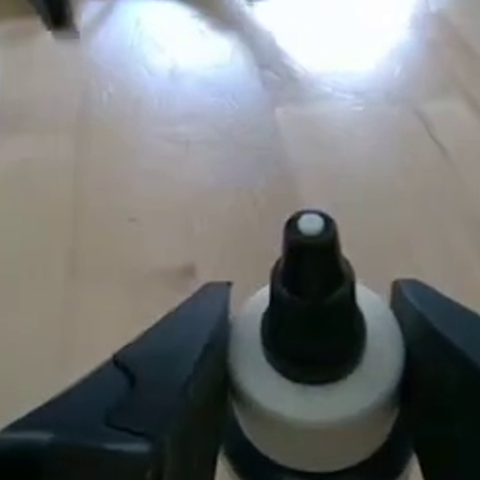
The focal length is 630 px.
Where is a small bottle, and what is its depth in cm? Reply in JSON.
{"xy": [319, 447], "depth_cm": 8.3}
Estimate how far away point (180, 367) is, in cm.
7.3
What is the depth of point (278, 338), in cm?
8.5
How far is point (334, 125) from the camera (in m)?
0.299
